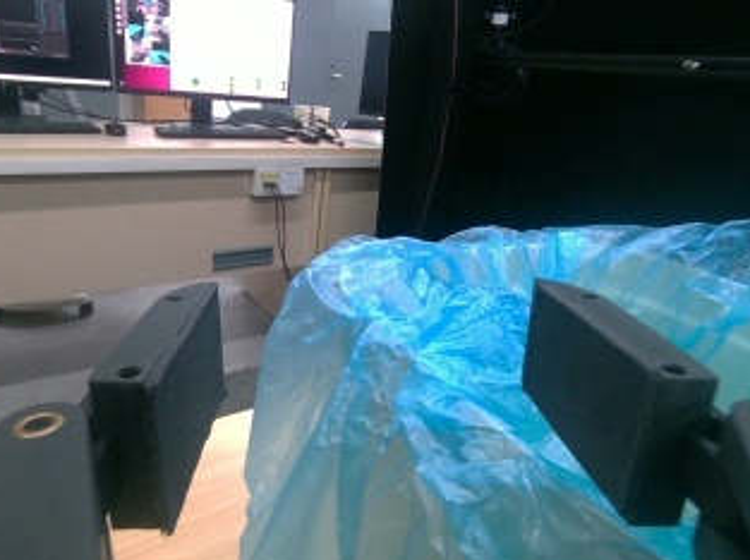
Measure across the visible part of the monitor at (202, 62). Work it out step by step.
Actual span ≈ 57.1 cm
Endpoints: (116, 62), (288, 62)
Span in pixels = 288 − 116 = 172 px
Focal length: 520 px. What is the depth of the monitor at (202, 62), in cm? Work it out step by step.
Distance = focal length × actual span ÷ span in pixels = 520 × 57.1 ÷ 172 = 172.6 cm
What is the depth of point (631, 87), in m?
1.166
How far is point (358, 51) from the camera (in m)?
4.558
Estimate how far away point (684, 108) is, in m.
1.080
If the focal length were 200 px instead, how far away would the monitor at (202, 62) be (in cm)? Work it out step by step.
Distance = focal length × actual span ÷ span in pixels = 200 × 57.1 ÷ 172 = 66.4 cm
